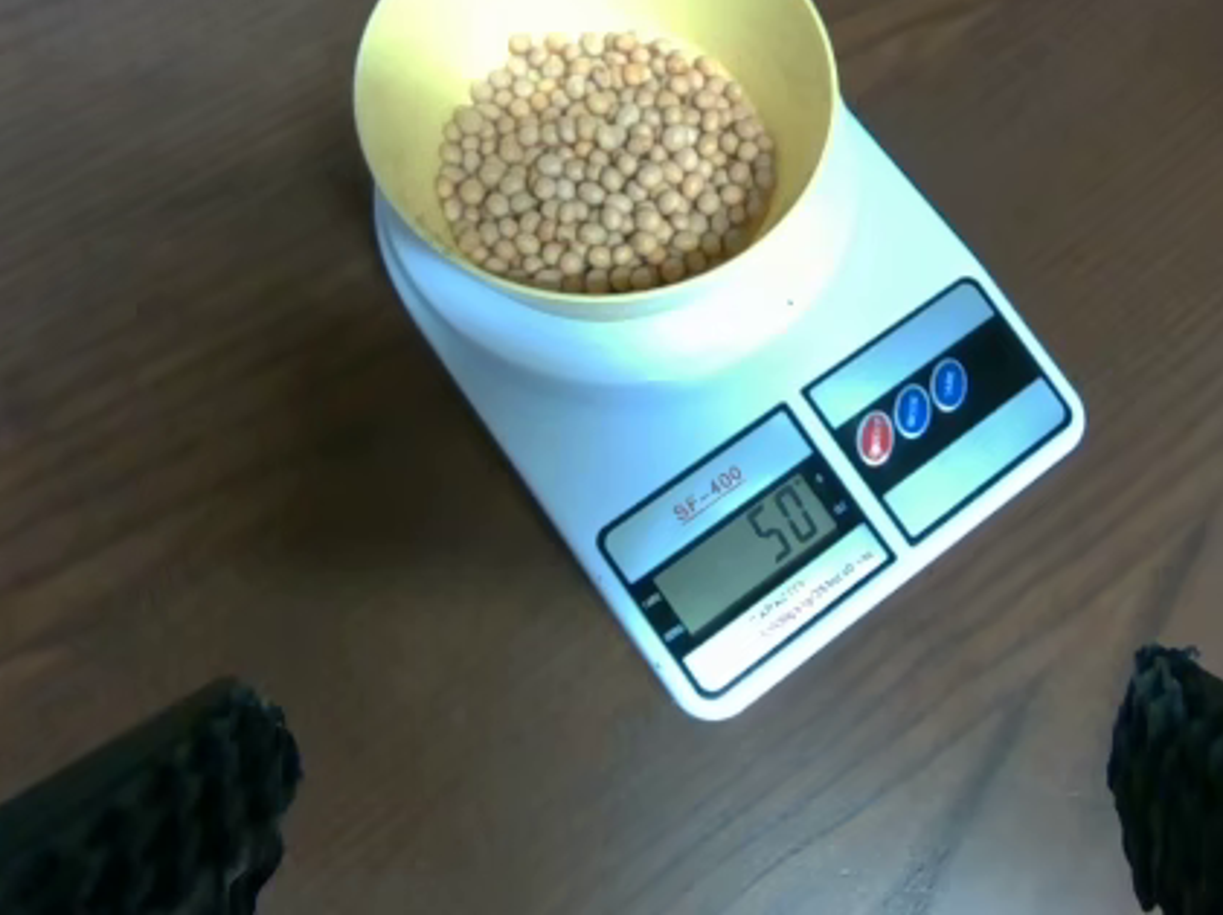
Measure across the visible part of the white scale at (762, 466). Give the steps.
Real span ≈ 15.1 cm
Edges: (523, 481), (914, 189)
Span in pixels = √((914 − 523)² + (481 − 189)²) = 488 px
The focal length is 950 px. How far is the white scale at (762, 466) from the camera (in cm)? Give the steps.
Depth = focal length × real span / span in pixels = 950 × 15.1 / 488 = 29.4 cm
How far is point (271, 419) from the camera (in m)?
0.284
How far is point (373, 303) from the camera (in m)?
0.298
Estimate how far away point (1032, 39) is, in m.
0.351
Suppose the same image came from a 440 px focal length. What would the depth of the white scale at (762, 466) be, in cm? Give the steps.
Depth = focal length × real span / span in pixels = 440 × 15.1 / 488 = 13.6 cm
